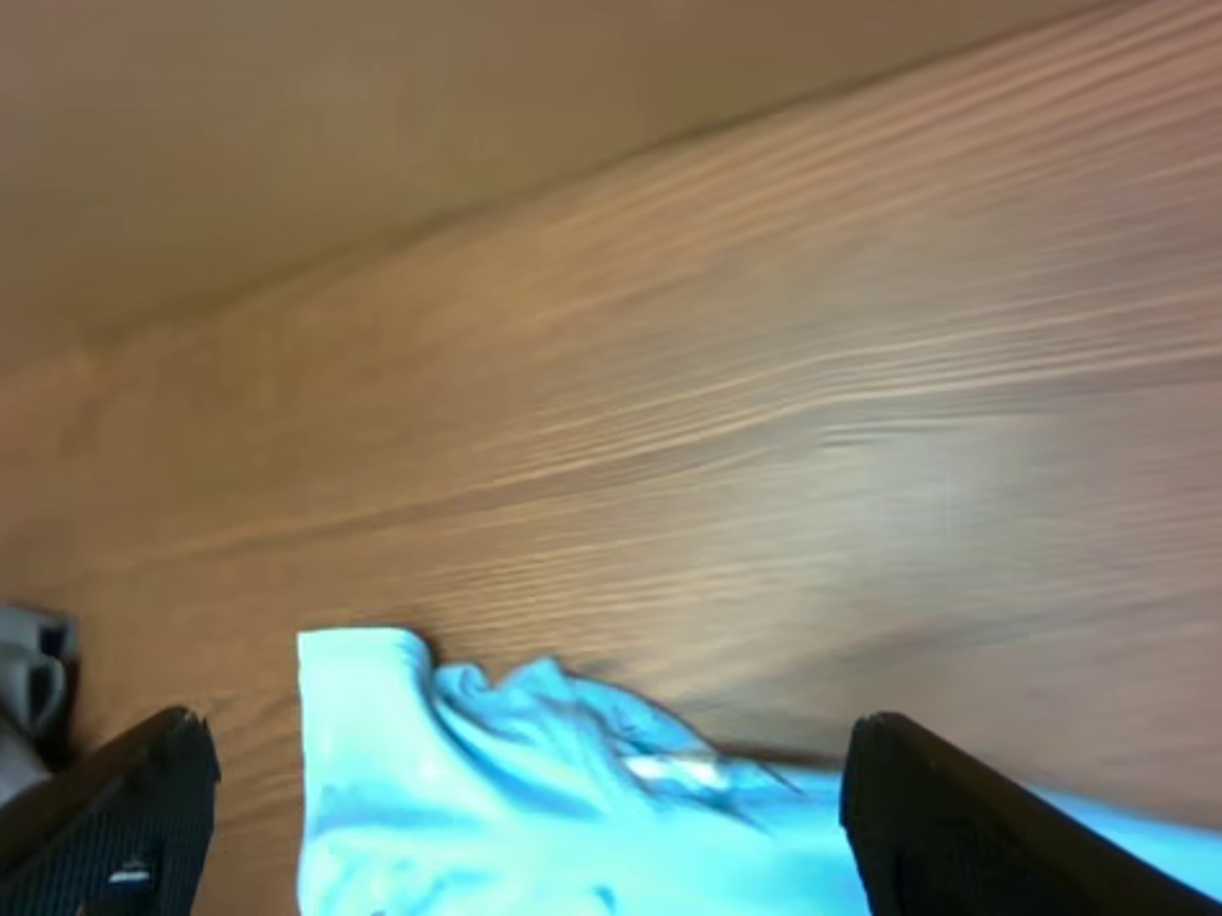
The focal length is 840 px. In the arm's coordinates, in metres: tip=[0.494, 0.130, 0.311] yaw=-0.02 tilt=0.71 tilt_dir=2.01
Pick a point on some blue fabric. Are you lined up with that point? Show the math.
Blue fabric: at (515, 798)
Going straight down, the gripper lands at: (775, 654)
Gap right in the picture ≈ -0.116 m
Gap up in the picture ≈ -0.066 m
Picture right, in the arm's axes = (cos(yaw), sin(yaw)) = (cos(-0.02), sin(-0.02)) = (1.000, -0.020)
Picture up, in the arm's axes = (-sin(yaw), cos(yaw)) = (0.020, 1.000)
Move = gap right × picture right + gap up × picture up = -0.116 × (1.000, -0.020) + (-0.066) × (0.020, 1.000) = (-0.117, -0.064) m
Target = tip + move = (0.494, 0.130) + (-0.117, -0.064) = (0.377, 0.066) m
Length of the move = √((-0.117)² + (-0.064)²) = 0.133 m
Lined up (within 0.02 m)? 0.133 ≥ 0.02, so no
